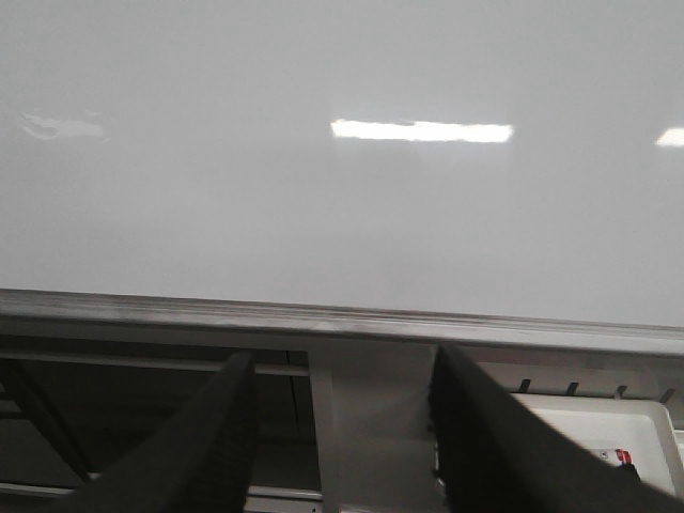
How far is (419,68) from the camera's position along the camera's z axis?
307 millimetres

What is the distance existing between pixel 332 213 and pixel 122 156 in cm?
14.5

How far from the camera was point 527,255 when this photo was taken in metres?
0.337

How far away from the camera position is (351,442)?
0.542 metres

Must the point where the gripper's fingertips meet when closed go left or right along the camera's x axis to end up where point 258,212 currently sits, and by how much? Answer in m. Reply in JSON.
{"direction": "left", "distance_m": 0.060}

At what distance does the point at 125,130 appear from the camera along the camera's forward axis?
0.344 metres

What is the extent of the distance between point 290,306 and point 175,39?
0.610 ft

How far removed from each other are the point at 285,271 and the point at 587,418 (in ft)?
0.990

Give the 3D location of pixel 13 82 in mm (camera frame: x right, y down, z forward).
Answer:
(-219, -107, 347)

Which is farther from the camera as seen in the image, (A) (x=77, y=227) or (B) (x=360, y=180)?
(A) (x=77, y=227)

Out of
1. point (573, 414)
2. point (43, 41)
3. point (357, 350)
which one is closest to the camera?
point (43, 41)

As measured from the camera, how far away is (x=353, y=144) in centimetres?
32.8

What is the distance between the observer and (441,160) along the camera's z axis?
1.066 feet

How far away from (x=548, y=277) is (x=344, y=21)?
203mm

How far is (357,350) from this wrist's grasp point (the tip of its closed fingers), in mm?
296

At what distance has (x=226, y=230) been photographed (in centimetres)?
35.5

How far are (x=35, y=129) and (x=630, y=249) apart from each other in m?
0.394

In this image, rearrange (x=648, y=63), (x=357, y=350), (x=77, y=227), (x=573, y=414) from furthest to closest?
1. (x=573, y=414)
2. (x=357, y=350)
3. (x=77, y=227)
4. (x=648, y=63)

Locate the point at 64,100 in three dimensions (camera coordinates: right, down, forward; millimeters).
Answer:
(-184, -94, 344)

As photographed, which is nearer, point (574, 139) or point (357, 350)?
point (574, 139)

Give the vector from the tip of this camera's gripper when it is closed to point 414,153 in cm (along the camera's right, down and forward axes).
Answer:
(4.1, -8.9, 20.8)

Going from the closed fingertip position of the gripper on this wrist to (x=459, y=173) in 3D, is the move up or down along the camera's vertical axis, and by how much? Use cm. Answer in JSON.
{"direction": "up", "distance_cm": 7.6}

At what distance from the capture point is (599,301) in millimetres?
343

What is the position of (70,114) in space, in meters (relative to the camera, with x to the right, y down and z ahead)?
(-0.181, -0.085, 0.346)

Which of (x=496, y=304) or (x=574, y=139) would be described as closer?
(x=574, y=139)

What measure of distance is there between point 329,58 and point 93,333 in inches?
10.87

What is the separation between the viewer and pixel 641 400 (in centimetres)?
45.8
